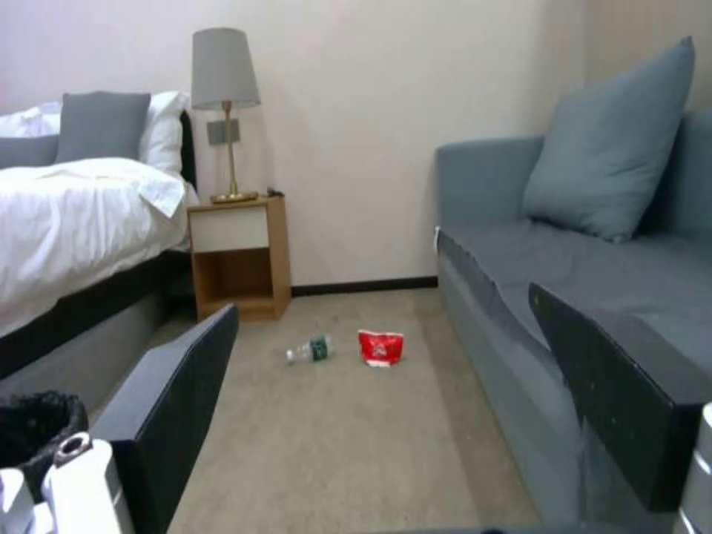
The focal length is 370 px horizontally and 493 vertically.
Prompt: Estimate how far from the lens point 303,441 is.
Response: 0.95 m.

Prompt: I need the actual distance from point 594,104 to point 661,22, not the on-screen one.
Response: 0.36 m.

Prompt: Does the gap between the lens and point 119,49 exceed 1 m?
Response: Yes.

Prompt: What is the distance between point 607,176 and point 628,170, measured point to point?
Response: 0.05 m.

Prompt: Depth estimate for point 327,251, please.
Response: 2.03 m.

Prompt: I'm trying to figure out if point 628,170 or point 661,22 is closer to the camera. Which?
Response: Point 628,170.

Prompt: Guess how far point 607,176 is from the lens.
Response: 1.16 m.

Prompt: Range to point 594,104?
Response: 1.30 m.

